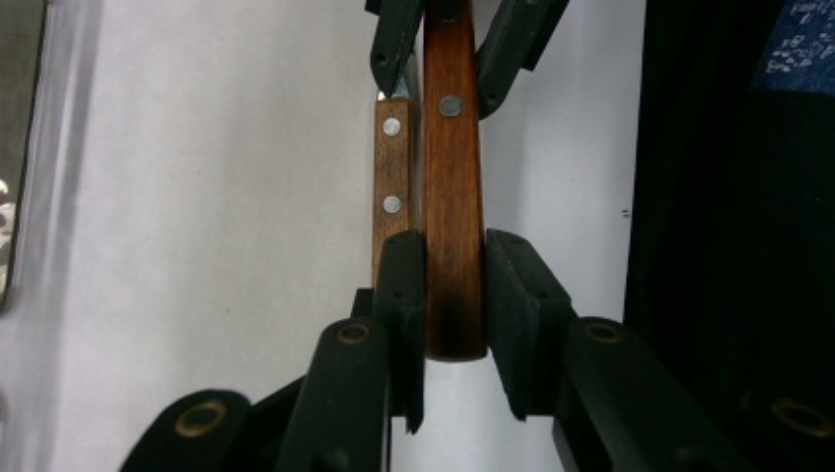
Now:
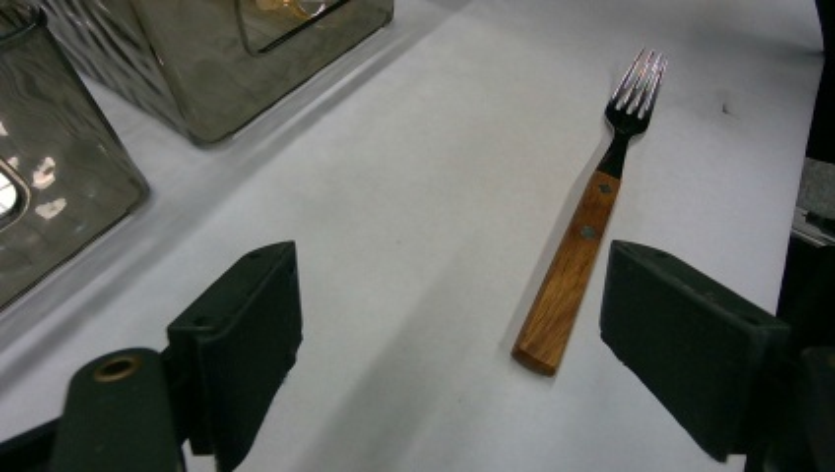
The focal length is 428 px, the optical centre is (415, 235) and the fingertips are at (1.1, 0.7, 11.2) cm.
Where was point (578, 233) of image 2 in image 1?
[381, 207]
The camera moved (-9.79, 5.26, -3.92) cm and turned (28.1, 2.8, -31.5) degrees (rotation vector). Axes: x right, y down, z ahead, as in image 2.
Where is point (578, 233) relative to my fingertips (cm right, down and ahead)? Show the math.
Match in image 1: (381, 207)
Lens distortion: small
Corrected for the turn = (381, 207) rotated by (-28.1, -2.8, 31.5) degrees = (318, 395)
Shift in x = 318 - 578 = -260 px
Pixels from centre = 318 - 415 = -97 px
Depth = (focal length * move right - pixels from centre * move ahead) / shift = (428 * (-9.79) - (-97) * (-3.92)) / (-260) = (-4190.12 - 380.24) / (-260) = -4570.36 / (-260) = 17.6 cm
Right of the camera = (x - centre x) * depth / focal length = (578 - 415) * 17.6 / 428 = 6.7 cm
Down from the camera = (y - centre y) * depth / focal length = (233 - 235) * 17.6 / 428 = -0.1 cm
Offset = (right, down, depth) - fingertips = (6.7, -0.1, 17.6) - (1.1, 0.7, 11.2) = (5.6, -0.8, 6.4) cm
Between the fingers? no
